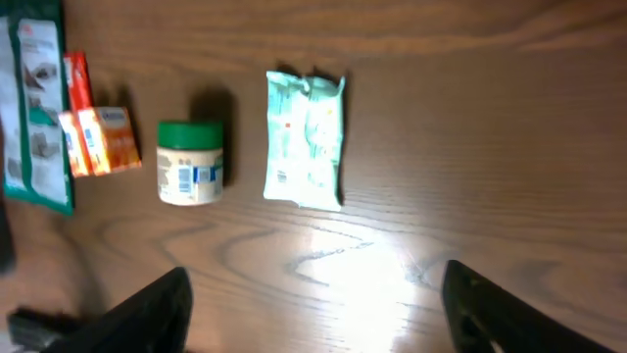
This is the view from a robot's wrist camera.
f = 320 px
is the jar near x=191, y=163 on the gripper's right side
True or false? false
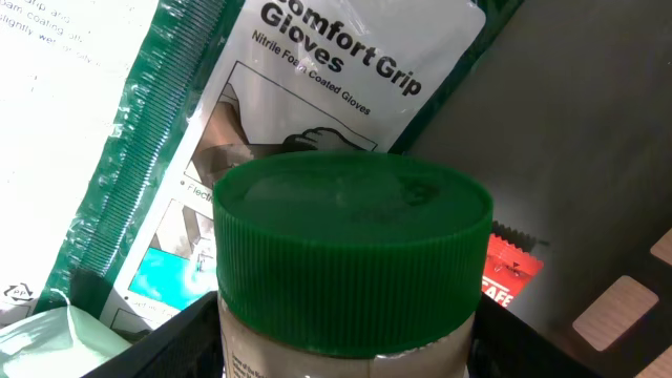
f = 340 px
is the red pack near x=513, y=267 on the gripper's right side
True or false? true
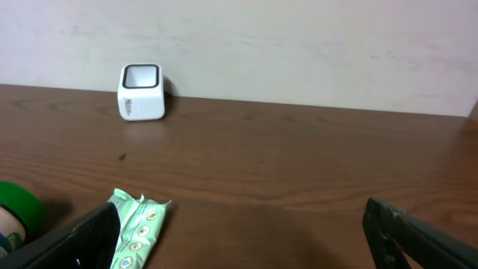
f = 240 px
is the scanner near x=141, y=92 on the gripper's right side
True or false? false
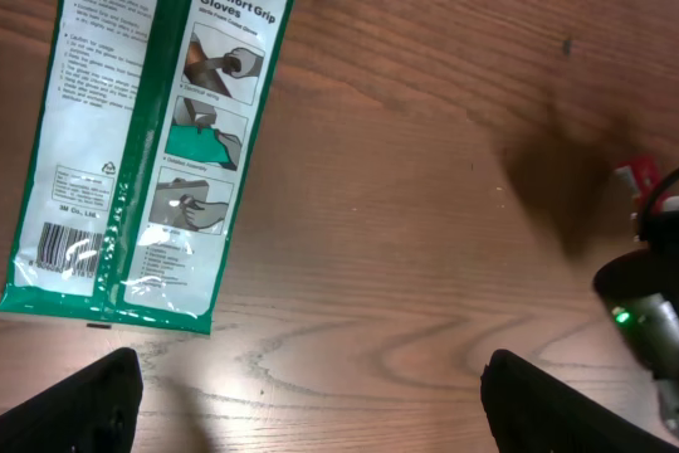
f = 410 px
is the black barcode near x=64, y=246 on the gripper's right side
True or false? false
